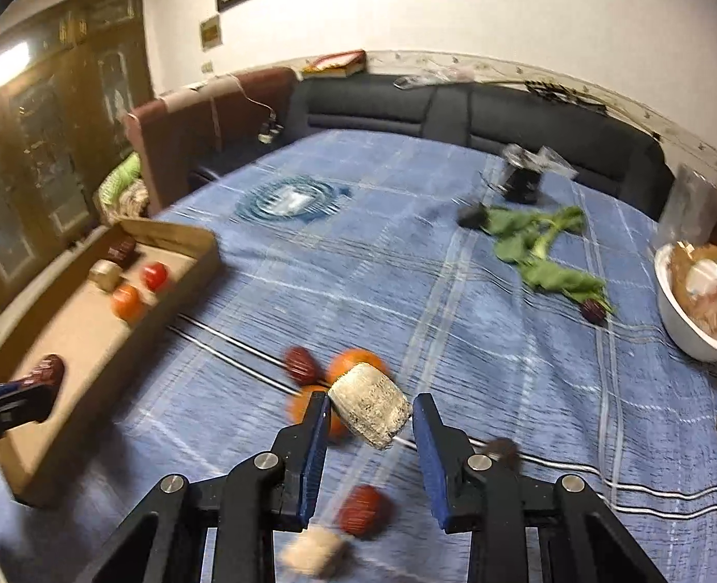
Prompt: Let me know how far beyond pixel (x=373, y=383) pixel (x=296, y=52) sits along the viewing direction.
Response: 138.6 cm

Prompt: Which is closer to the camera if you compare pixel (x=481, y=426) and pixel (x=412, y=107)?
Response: pixel (x=481, y=426)

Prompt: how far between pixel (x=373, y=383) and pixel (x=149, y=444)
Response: 16.9 cm

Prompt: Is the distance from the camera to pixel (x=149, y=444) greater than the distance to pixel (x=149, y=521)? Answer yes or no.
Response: yes

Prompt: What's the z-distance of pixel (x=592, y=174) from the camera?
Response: 87.9 cm

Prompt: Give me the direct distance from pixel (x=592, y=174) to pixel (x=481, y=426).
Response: 117.8 cm

